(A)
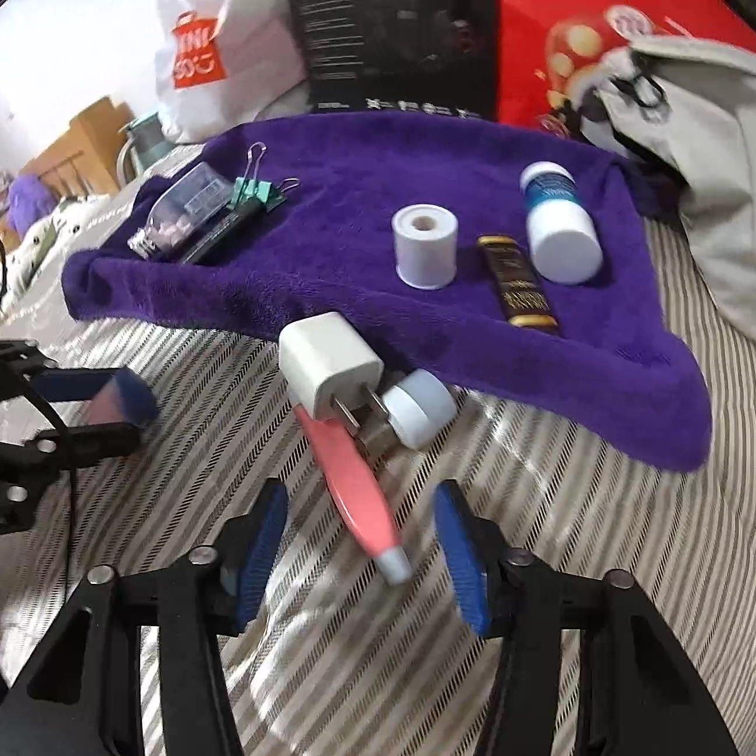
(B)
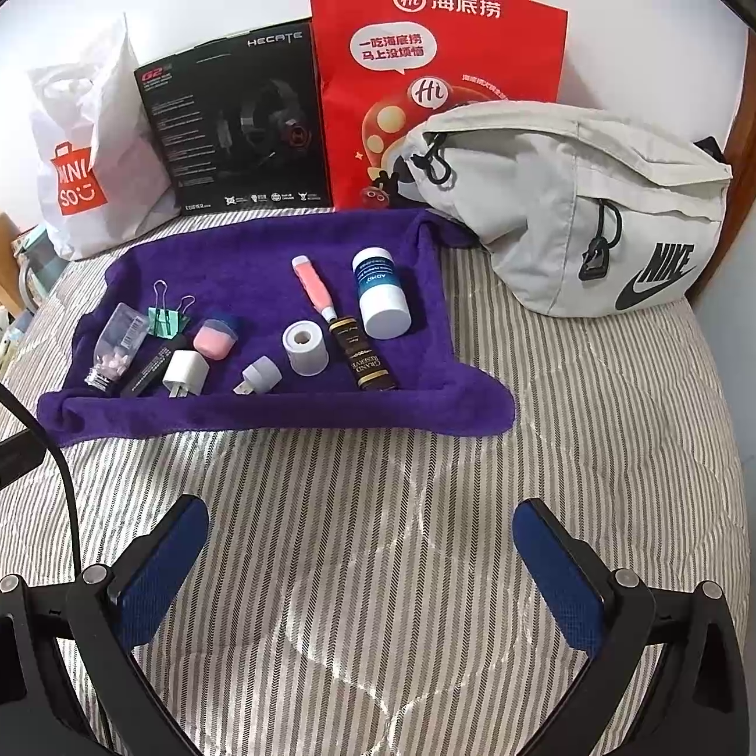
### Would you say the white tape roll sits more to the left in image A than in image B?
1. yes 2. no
2

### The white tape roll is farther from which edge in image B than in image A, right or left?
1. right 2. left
1

